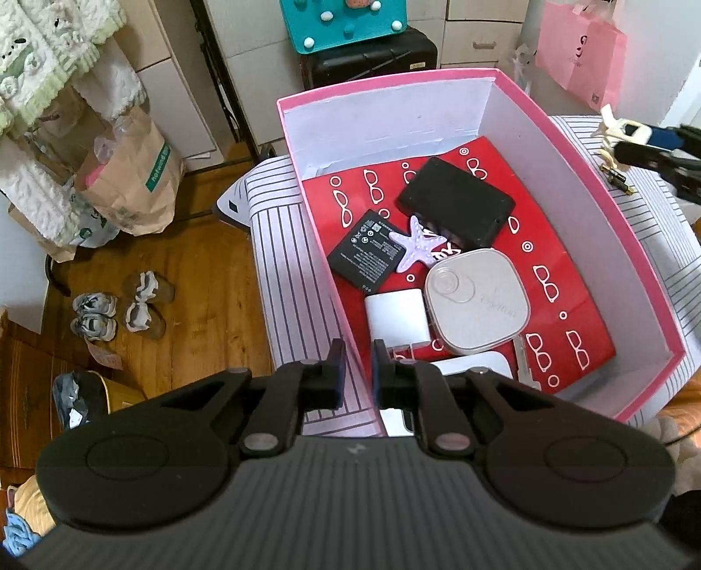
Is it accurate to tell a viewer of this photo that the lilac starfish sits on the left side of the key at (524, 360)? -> Yes
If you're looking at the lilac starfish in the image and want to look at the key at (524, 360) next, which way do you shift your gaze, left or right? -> Right
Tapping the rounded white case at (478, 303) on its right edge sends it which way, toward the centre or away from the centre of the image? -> Toward the centre
